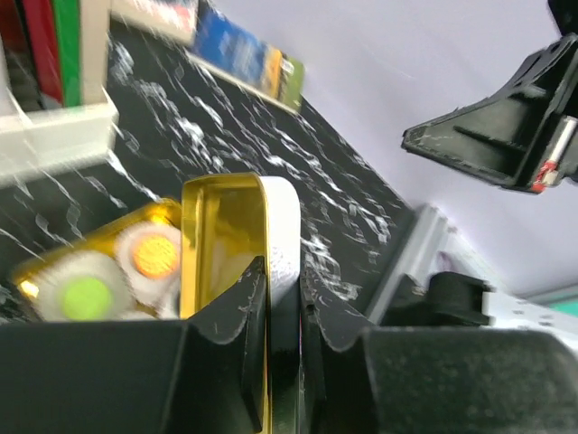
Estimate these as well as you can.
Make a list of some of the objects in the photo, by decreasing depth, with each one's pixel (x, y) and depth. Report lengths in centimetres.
yellow tray: [168, 212]; 40.6 cm
white round container: [169, 308]; 37.6 cm
white round container: [147, 290]; 37.4 cm
white round container: [84, 285]; 34.8 cm
white plastic bin: [34, 144]; 34.2 cm
green book: [66, 15]; 26.1 cm
red book: [39, 17]; 25.5 cm

